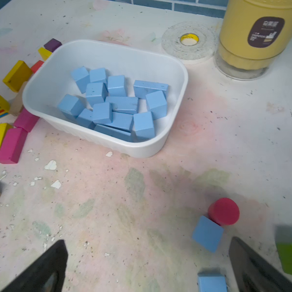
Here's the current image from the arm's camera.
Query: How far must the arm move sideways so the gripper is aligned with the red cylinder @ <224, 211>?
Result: Around 96mm right.
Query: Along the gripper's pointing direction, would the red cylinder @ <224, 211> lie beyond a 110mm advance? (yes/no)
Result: No.
